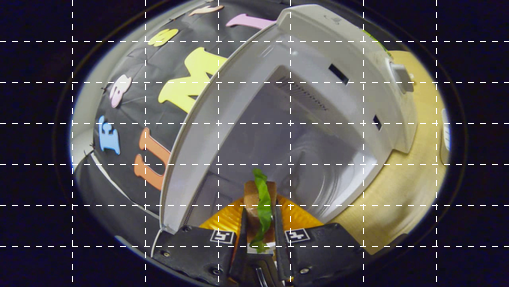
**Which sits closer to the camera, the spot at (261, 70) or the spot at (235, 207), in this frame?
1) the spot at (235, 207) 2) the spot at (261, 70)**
2

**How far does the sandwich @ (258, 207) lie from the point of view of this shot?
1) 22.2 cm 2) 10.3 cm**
2

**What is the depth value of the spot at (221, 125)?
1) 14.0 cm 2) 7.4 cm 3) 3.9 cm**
2

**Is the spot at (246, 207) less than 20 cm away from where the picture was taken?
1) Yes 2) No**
1

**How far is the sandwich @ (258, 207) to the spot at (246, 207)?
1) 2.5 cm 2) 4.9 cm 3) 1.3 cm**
3

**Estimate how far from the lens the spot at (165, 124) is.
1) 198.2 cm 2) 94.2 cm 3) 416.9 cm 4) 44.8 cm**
4

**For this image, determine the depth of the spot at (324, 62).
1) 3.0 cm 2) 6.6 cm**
2

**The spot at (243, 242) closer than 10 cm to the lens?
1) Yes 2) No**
1

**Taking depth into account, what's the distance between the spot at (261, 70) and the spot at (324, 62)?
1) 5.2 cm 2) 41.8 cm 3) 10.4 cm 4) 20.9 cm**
1

